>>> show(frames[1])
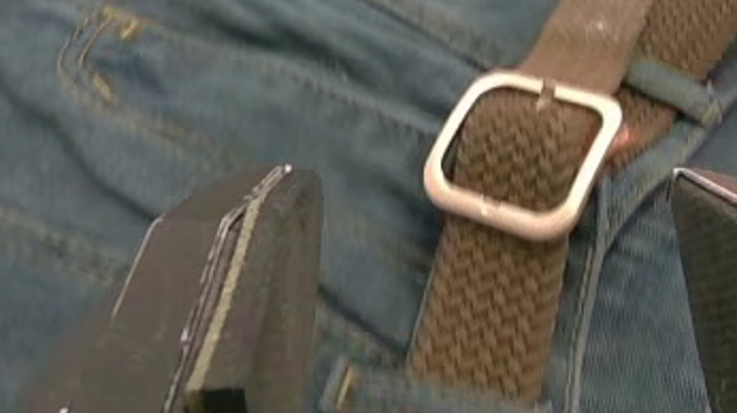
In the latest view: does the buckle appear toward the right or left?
right
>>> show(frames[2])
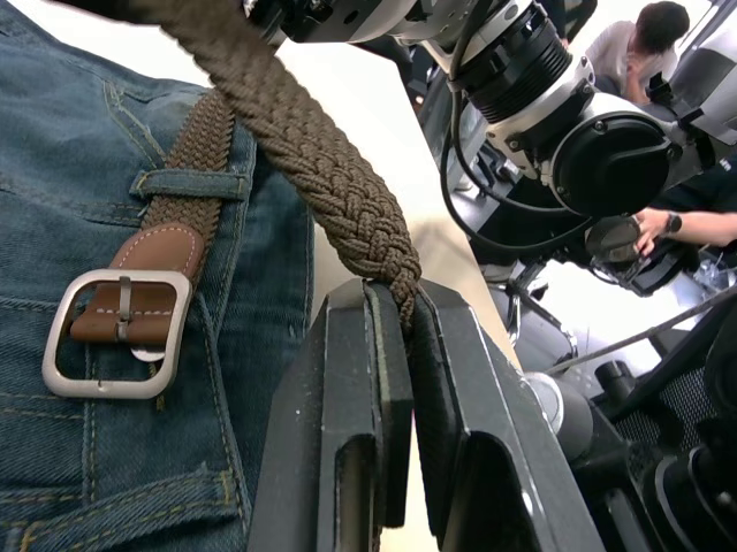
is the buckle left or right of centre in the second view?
left
